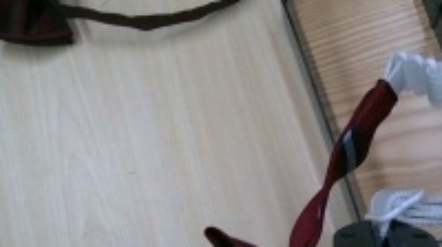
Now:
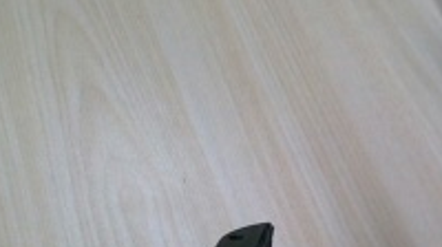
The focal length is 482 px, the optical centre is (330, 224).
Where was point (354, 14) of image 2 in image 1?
[274, 205]
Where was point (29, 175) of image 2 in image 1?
out of view
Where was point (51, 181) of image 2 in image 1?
out of view
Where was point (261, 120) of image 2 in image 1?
out of view
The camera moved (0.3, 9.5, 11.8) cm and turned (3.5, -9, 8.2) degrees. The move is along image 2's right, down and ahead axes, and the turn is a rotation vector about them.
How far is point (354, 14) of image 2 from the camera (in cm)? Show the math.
In image 1: (274, 205)
Lens distortion: small
Without the rotation = (274, 205) rotated by (-3.5, 9, -8.2) degrees = (350, 237)
Disparity in y = 237 - 14 = 223 px
Pixels from centre = 237 - 224 = 13 px
Depth = (focal length × move down - pixels from centre × move ahead) / disparity = (482 × 9.5 - 13 × 11.8) / 223 = (4579 - 153.4) / 223 = 4425.6 / 223 = 19.8 cm
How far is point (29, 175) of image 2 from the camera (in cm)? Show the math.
In image 1: out of view, so can't triangulate
Estimated depth ≈ 20.1 cm
